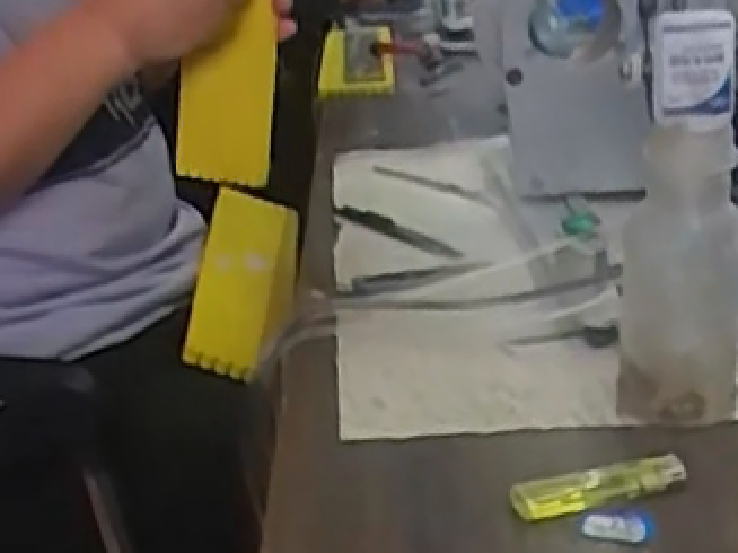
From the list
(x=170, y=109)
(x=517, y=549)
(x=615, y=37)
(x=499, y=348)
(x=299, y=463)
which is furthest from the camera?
(x=170, y=109)

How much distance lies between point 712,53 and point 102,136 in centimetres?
54.0

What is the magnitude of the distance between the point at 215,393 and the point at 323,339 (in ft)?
0.62

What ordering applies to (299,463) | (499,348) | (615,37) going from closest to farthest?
(299,463), (499,348), (615,37)

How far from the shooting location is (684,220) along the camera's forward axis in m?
0.62

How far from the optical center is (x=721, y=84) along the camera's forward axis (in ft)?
1.96

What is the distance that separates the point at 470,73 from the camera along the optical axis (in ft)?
4.70

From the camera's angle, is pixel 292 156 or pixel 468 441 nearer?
pixel 468 441

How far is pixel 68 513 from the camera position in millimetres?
860

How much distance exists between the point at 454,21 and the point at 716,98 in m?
1.17

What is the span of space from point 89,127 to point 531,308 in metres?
0.41

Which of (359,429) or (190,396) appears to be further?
(190,396)

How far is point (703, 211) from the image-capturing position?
2.003ft

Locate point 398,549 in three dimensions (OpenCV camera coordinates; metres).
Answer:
(0.012, 0.117, 0.543)

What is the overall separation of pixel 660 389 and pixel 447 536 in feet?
0.48

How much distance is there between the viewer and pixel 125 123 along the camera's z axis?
104.3cm

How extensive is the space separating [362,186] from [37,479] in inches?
14.09

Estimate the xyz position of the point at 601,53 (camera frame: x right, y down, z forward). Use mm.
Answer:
(160, -155, 897)

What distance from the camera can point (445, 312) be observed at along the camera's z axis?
0.75 metres

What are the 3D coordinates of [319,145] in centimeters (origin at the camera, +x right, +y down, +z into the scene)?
(-4.8, -12.5, 121.4)

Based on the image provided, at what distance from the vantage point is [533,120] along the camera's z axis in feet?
3.02

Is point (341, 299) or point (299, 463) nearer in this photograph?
point (299, 463)

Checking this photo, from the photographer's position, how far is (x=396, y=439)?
2.116 feet
